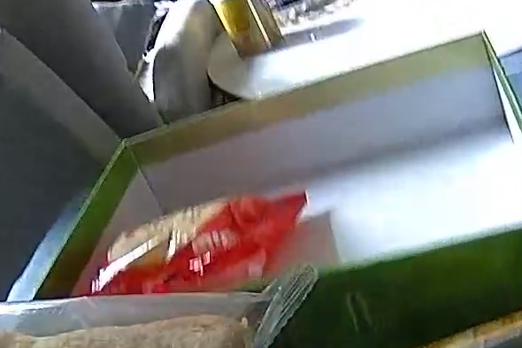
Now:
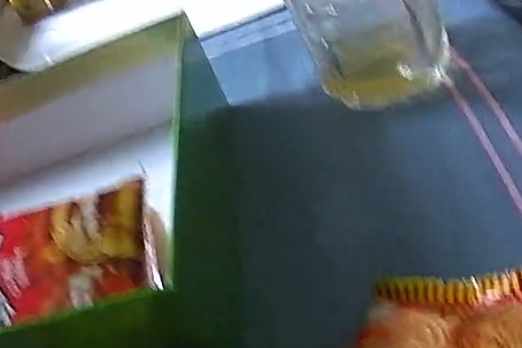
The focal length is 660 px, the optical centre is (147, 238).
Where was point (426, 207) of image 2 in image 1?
out of view
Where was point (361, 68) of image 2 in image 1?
out of view
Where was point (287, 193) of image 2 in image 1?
out of view
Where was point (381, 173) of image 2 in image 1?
out of view
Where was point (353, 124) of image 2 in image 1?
out of view
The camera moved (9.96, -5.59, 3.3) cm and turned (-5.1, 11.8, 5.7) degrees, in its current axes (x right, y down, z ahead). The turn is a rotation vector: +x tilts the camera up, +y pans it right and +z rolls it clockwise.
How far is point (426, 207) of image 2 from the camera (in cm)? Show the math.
In image 1: out of view, so can't triangulate
Depth ≈ 26.6 cm
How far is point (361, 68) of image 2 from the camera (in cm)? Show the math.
In image 1: out of view, so can't triangulate
Depth ≈ 30.7 cm
